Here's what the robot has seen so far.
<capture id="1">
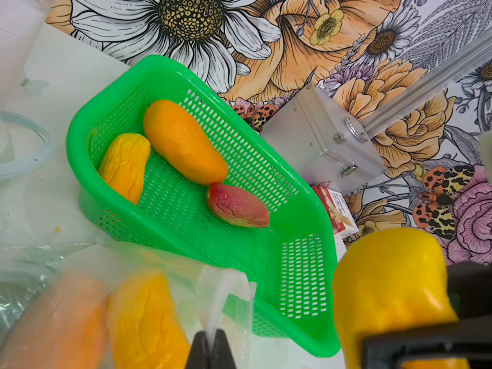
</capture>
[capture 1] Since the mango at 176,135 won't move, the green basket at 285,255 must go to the left in the image to meet it.
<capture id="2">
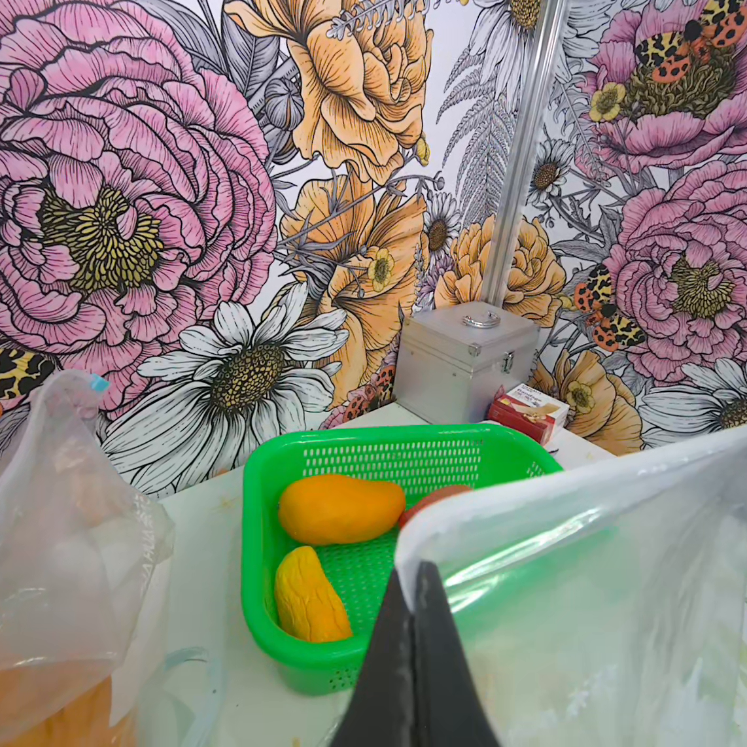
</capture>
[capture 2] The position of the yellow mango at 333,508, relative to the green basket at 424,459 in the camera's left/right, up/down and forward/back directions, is 10.2 centimetres to the left, 2.5 centimetres down and 10.1 centimetres back.
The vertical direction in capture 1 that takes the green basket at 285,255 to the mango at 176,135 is up.
